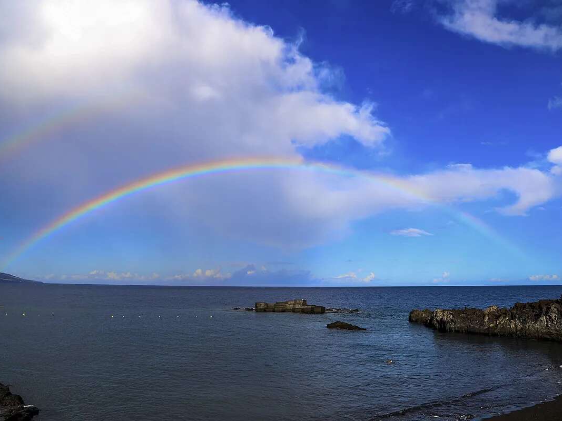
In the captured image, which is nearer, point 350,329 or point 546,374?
point 546,374

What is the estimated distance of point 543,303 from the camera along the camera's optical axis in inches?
2190

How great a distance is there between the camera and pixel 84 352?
4181cm

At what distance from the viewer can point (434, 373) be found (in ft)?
111

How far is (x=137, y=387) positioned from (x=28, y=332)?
37.2m

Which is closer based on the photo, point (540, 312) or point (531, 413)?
point (531, 413)

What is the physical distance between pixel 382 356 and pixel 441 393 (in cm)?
1445

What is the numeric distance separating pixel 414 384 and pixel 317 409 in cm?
1001

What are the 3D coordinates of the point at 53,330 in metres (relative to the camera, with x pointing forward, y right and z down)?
(59.10, -34.19, 18.08)

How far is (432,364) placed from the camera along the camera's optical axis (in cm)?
3753

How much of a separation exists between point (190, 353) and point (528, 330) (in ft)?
144

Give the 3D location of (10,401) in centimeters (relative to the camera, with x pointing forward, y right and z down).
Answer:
(2311, -1597, 1129)

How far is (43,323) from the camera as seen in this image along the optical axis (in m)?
67.0

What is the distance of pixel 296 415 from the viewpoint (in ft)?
75.0

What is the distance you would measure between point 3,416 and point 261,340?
109ft

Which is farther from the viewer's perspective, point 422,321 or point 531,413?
point 422,321

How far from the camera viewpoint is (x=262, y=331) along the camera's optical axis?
6052cm

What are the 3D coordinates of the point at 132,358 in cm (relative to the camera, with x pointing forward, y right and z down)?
(3888, -1459, 1462)

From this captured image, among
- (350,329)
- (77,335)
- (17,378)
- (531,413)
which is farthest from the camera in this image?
(350,329)

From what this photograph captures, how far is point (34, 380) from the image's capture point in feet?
97.0

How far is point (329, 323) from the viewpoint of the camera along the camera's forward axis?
73.8m

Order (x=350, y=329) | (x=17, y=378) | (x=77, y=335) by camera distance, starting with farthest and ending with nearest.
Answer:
(x=350, y=329) → (x=77, y=335) → (x=17, y=378)

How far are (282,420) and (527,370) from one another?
24.9 meters
